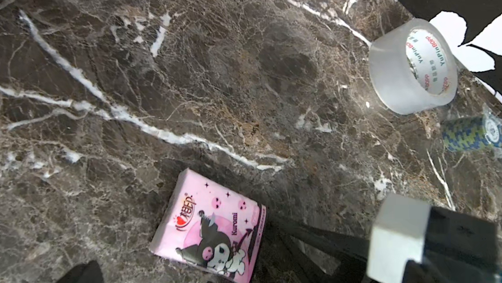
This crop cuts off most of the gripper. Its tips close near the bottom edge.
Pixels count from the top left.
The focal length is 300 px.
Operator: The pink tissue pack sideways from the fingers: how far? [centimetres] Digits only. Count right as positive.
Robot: -3.2
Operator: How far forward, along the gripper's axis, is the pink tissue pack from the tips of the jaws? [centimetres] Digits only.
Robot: 8.3
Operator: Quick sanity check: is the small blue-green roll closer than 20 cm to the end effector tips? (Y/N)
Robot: N
